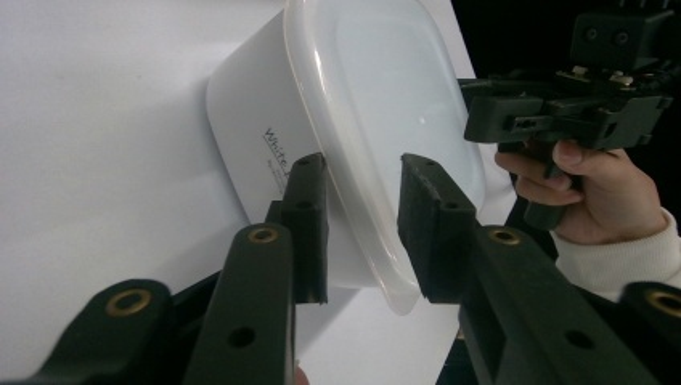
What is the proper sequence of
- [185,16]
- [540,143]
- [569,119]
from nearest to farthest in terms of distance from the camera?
1. [185,16]
2. [569,119]
3. [540,143]

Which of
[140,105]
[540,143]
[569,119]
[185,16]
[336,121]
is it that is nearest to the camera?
[336,121]

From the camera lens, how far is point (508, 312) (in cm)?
4.8

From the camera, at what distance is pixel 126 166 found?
11.4cm

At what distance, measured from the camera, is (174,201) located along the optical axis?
0.405 feet

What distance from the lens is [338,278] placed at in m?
0.12

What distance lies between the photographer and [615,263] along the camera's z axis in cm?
22.8

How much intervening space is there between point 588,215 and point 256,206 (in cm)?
23.4

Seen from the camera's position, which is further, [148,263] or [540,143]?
[540,143]

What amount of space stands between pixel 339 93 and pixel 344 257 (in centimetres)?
5.1

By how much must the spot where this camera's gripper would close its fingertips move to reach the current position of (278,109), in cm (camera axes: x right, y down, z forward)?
(-2.4, -2.1, -0.1)

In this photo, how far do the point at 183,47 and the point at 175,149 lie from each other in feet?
0.15

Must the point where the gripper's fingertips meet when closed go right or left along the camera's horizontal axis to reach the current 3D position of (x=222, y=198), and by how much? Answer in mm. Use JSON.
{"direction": "left", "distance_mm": 52}

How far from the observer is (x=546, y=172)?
0.724 ft

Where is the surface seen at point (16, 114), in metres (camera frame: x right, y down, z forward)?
(-0.089, -0.021, 0.095)

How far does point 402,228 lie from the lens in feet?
0.29

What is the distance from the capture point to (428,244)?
7.3 cm

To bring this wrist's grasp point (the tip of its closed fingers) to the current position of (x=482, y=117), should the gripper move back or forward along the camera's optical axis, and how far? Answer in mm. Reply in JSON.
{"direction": "forward", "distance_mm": 59}

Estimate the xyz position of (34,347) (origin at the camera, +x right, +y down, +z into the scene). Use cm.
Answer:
(-7.7, 3.9, 8.8)

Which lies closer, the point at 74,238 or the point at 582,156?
the point at 74,238

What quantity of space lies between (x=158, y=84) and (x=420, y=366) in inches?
8.52

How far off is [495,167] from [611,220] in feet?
0.78

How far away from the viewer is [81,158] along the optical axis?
10.4 cm

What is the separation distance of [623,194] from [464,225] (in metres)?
0.21

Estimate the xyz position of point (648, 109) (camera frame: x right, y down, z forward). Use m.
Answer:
(0.166, -0.045, 0.186)

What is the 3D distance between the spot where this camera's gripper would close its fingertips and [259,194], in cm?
3.8

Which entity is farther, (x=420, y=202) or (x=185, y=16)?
(x=185, y=16)
